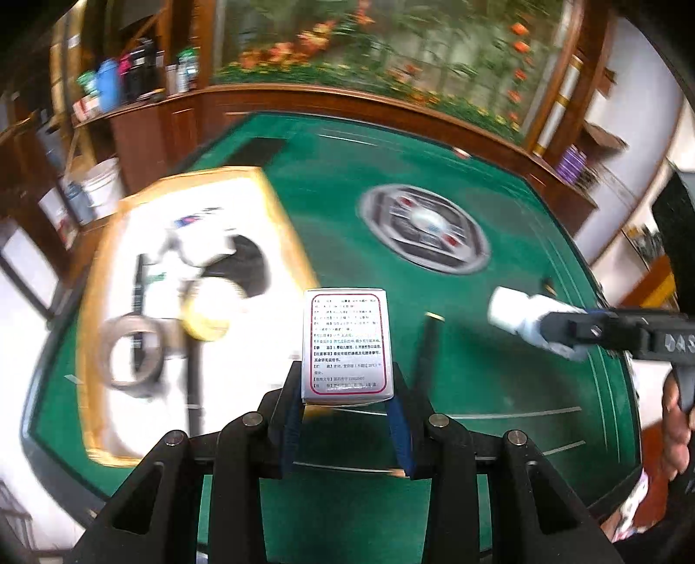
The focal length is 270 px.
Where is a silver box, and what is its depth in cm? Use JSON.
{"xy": [348, 343], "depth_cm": 9.8}
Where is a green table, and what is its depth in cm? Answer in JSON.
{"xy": [500, 382], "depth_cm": 21.7}
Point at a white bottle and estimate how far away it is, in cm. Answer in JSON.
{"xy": [517, 315], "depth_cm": 15.0}
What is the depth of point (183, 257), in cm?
19.9
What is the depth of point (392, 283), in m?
0.266
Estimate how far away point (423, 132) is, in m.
1.081
